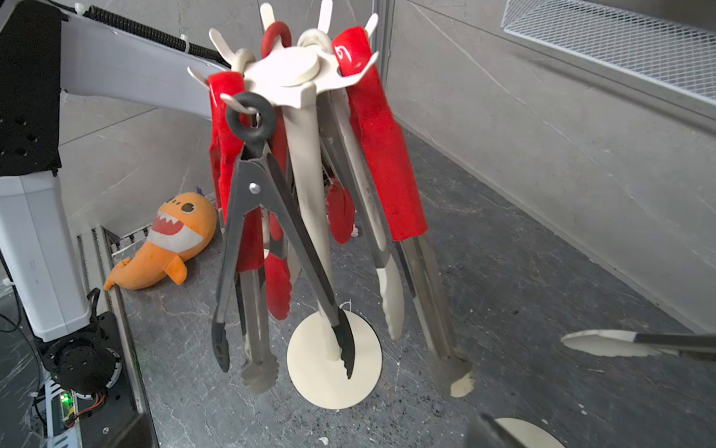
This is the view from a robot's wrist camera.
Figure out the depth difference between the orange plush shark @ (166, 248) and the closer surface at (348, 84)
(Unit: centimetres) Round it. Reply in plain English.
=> 33 centimeters farther.
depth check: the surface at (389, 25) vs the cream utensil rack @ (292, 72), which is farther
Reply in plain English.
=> The surface at (389, 25) lies farther out.
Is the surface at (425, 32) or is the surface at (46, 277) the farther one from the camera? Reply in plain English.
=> Looks like the surface at (425, 32).
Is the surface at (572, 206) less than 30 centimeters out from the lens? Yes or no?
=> No.
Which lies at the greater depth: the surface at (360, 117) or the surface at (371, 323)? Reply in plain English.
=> Probably the surface at (371, 323).
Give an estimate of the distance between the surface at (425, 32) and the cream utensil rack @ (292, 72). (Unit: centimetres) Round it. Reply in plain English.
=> Straight line: 63 centimeters.
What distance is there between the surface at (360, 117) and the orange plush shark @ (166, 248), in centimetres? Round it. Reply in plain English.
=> approx 46 centimeters
